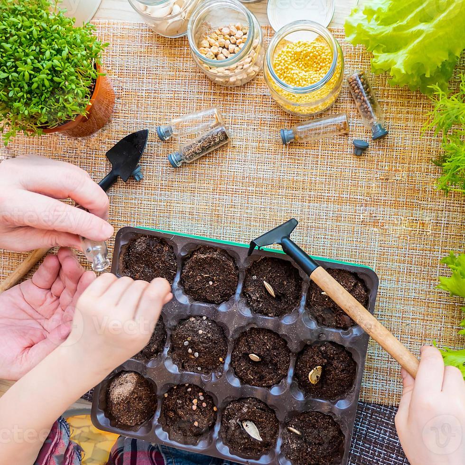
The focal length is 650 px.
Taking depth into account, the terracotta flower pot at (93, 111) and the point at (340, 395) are 290 mm apart.
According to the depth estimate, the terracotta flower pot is 511 mm from the camera.
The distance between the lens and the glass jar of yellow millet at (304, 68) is 504 mm.
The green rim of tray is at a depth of 497 mm.
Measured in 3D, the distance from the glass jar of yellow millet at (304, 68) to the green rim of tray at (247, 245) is 144 mm.
